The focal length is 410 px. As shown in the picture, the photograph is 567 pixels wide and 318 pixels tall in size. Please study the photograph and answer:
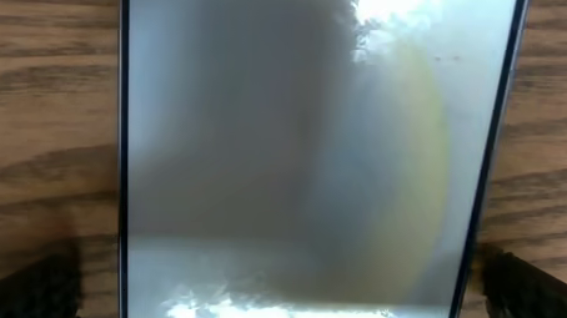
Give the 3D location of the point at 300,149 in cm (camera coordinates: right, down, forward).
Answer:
(0.4, -0.2, 8.9)

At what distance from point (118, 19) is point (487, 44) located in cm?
7.6

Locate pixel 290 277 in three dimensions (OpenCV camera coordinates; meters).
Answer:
(0.002, 0.028, 0.098)

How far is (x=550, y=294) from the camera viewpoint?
8.0 cm

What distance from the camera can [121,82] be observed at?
3.29 inches

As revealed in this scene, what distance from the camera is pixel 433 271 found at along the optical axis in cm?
9.9

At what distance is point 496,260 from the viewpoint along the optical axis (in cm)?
9.7

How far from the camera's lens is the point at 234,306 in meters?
0.100

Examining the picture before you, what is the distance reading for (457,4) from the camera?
8.1 cm

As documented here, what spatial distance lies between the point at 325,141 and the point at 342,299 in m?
0.040

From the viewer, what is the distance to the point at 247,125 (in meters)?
0.087

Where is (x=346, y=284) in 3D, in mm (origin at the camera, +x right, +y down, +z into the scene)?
(15, 30, 99)

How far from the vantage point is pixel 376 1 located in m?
0.080

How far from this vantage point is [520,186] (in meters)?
0.093

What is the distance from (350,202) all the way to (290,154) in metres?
0.018

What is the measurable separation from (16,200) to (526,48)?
116 mm

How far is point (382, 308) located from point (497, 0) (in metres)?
0.074

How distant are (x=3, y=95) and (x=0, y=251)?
3.7cm
